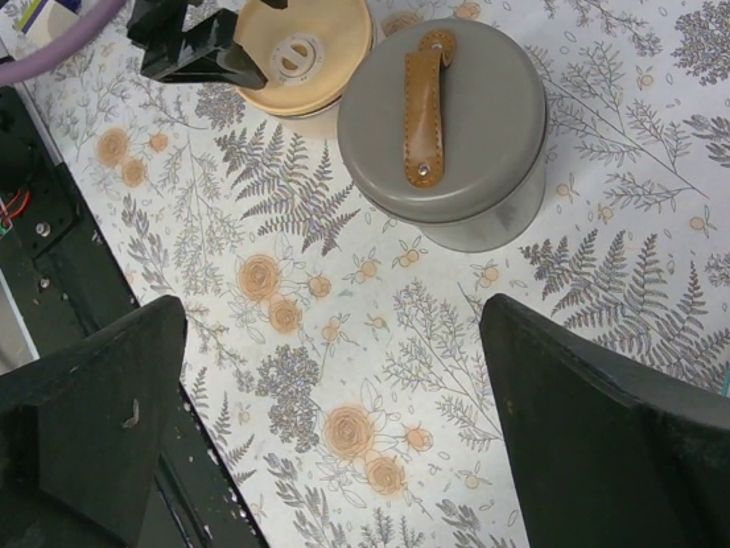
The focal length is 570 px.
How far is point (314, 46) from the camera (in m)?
0.422
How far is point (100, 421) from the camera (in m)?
0.097
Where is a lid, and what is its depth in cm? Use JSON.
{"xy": [491, 99], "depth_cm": 27.6}
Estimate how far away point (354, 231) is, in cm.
46.6
